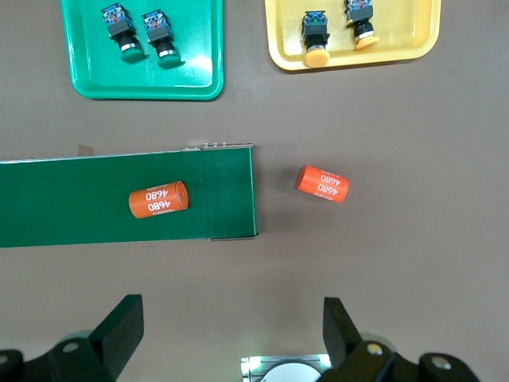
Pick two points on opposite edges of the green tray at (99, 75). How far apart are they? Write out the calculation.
True span ≈ 25.3 cm
Edges: (67, 50), (222, 50)
Span in pixels = 222 - 67 = 155 px
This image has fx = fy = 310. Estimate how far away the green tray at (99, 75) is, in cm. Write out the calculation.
Depth = focal length × true span / span in pixels = 310 × 25.3 / 155 = 50.6 cm
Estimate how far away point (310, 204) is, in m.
0.579
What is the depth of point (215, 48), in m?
0.502
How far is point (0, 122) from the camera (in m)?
0.550
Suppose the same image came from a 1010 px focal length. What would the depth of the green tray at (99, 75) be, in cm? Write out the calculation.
Depth = focal length × true span / span in pixels = 1010 × 25.3 / 155 = 164.9 cm
